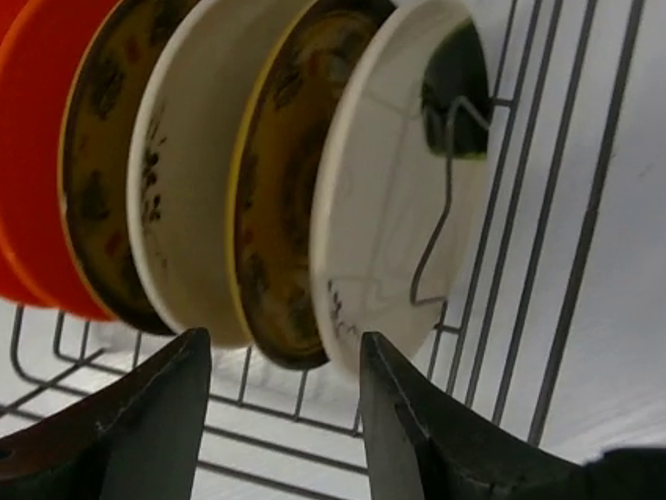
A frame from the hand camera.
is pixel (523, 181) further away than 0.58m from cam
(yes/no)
No.
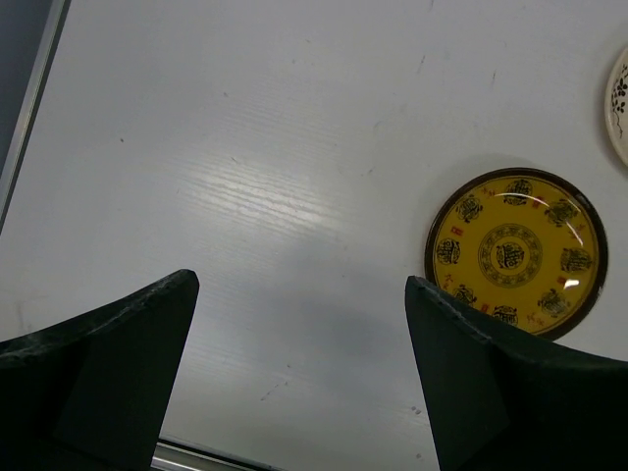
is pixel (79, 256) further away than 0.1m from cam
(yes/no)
Yes.
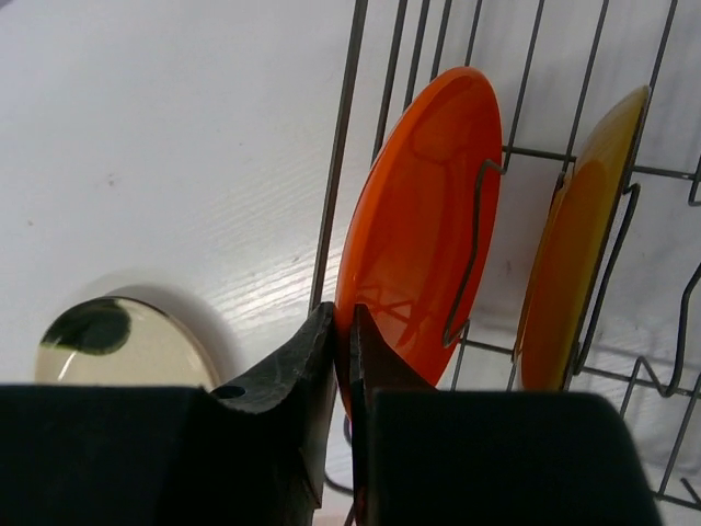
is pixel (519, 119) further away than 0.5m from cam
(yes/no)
No.
